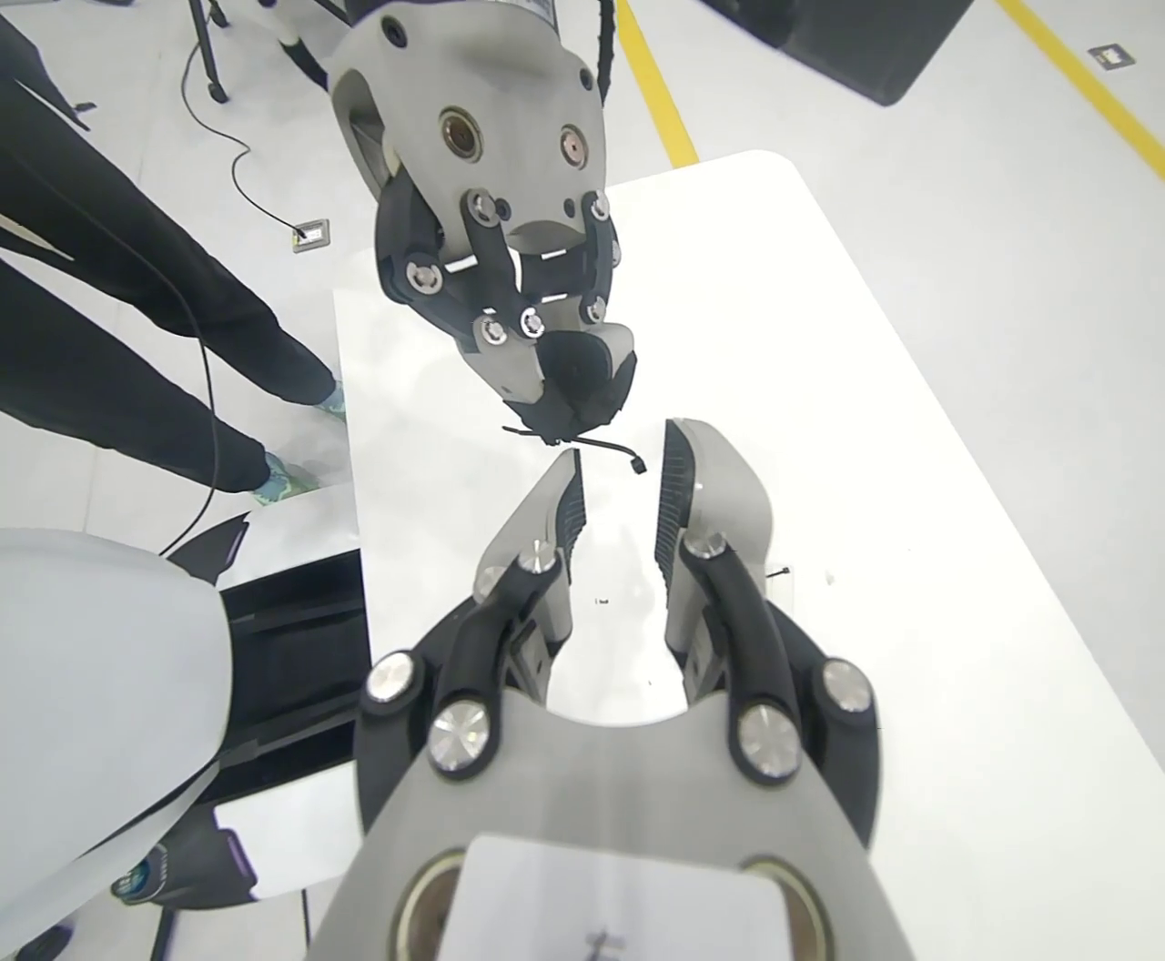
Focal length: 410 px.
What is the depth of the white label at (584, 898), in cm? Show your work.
Real size: about 3.7 cm
Edges: (455, 898), (783, 898)
Size in the image = 783 - 455 = 328 px
Depth = focal length * real size / size in the image = 410 * 3.7 / 328 = 4.6 cm
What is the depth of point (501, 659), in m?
0.07
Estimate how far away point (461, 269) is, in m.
0.12
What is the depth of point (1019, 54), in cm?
157.6
